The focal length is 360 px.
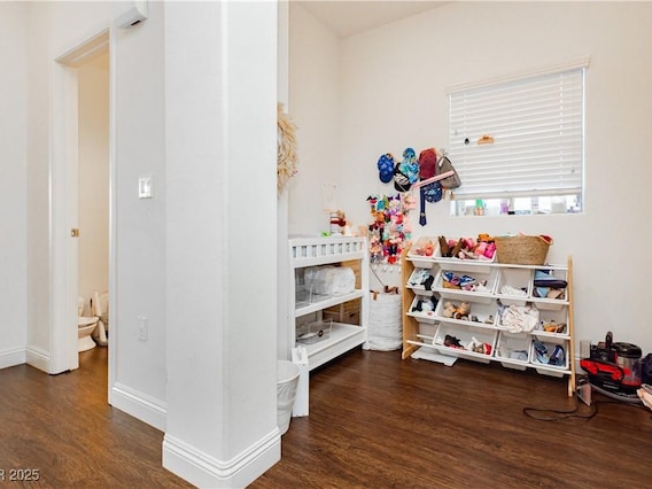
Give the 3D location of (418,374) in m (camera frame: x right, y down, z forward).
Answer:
(0.65, 0.91, 2.53)

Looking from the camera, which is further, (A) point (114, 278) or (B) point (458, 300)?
(B) point (458, 300)

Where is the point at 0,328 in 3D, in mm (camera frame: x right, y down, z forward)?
(-2321, 603, 2710)

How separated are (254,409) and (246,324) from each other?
0.36 meters

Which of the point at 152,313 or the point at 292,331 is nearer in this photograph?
the point at 152,313

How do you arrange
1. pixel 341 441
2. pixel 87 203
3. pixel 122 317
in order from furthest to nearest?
pixel 87 203 > pixel 122 317 > pixel 341 441

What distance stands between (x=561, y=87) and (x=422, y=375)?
7.58ft

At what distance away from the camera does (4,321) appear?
2.73 meters

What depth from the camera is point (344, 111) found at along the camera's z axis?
361 centimetres

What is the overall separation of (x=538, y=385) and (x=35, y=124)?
156 inches

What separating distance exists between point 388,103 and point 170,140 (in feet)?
7.72

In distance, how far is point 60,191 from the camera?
259cm

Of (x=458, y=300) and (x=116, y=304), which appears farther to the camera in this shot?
(x=458, y=300)

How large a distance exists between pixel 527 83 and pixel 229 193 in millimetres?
2552

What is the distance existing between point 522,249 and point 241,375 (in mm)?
1990

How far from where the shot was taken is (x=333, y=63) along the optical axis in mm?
3543

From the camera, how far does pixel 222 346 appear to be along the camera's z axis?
1359mm

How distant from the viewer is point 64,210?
8.55 feet

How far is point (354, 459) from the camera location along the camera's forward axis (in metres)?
1.58

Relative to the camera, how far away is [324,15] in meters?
3.27

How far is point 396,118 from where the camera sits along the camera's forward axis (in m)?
3.29

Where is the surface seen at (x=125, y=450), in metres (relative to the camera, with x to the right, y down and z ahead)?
(-0.89, 0.92, 1.67)

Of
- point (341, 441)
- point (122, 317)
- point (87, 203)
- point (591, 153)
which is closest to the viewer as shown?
point (341, 441)
